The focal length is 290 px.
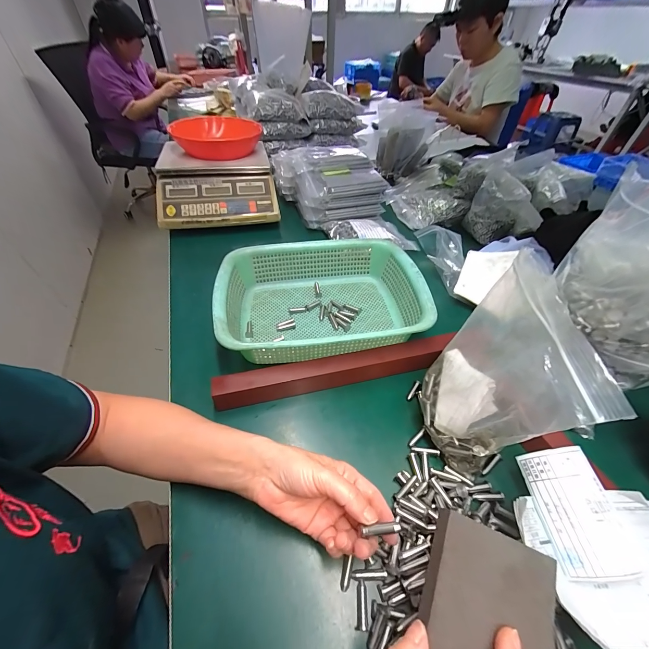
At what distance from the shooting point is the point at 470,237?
688mm

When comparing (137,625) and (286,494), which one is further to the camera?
(137,625)

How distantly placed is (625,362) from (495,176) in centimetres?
51.1

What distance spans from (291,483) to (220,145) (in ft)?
2.25

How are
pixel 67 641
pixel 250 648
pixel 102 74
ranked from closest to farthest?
pixel 67 641 → pixel 250 648 → pixel 102 74

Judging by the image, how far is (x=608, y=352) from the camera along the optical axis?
0.974ft

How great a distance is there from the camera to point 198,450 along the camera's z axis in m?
0.28

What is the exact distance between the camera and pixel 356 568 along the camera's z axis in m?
0.26

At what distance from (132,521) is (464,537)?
0.44 metres

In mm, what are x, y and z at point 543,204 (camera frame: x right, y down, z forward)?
(490, -268, 651)

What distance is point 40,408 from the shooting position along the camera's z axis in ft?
0.79

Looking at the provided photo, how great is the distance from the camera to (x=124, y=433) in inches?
11.20

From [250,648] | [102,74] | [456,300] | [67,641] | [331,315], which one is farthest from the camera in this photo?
[102,74]

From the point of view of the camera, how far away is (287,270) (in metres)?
0.51

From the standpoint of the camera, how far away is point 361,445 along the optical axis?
13.47 inches

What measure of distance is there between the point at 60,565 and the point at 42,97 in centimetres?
215.7

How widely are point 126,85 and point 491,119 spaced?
1.66 metres

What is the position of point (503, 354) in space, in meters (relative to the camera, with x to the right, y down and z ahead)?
(0.157, 0.026, 0.255)

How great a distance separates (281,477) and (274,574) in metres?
0.09

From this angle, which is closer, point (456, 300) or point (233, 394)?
point (233, 394)

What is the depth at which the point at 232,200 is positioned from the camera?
636 mm

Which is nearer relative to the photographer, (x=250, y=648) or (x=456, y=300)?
(x=250, y=648)

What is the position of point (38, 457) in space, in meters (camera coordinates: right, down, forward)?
(-0.231, 0.107, 0.235)
